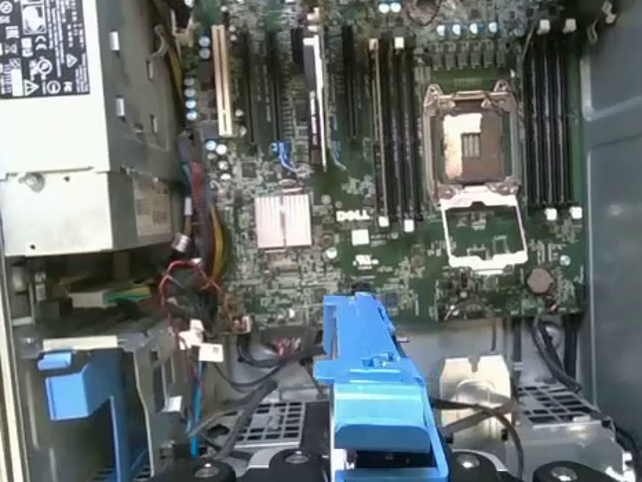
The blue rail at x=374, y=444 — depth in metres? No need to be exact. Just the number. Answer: 0.11
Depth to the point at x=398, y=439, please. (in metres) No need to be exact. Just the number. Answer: 0.11
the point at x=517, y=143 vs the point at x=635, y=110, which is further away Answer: point at x=517, y=143
